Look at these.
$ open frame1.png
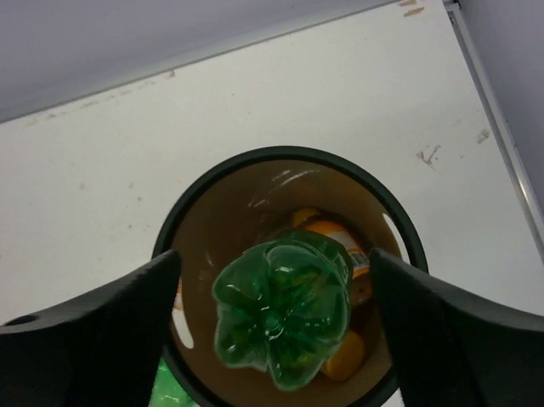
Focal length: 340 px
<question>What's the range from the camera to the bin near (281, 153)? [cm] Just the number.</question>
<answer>24.1</answer>
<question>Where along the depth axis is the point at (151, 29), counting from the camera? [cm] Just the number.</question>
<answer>51.8</answer>
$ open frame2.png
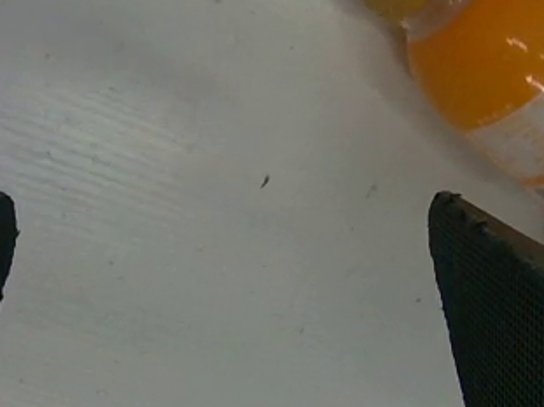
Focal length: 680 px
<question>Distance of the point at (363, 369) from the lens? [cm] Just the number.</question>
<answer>31.5</answer>
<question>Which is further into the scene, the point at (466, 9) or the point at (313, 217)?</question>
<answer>point at (313, 217)</answer>
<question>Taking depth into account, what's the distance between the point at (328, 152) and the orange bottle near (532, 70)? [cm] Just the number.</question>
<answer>8.4</answer>
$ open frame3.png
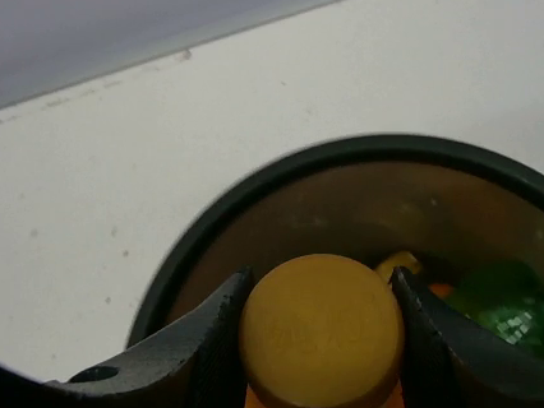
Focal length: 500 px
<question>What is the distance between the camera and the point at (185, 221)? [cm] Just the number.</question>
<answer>48.6</answer>
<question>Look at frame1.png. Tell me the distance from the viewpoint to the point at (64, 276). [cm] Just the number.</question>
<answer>52.5</answer>
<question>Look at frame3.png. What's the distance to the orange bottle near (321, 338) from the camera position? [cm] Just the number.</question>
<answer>11.5</answer>
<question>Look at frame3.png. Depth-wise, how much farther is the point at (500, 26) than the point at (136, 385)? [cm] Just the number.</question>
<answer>38.2</answer>
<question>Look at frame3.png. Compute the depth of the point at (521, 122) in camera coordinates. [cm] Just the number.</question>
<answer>42.1</answer>
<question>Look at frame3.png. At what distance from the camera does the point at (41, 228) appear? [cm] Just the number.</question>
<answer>53.1</answer>
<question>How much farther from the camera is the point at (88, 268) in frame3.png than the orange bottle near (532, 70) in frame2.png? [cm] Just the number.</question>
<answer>29.4</answer>
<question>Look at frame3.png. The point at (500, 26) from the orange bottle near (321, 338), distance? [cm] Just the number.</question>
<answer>44.3</answer>
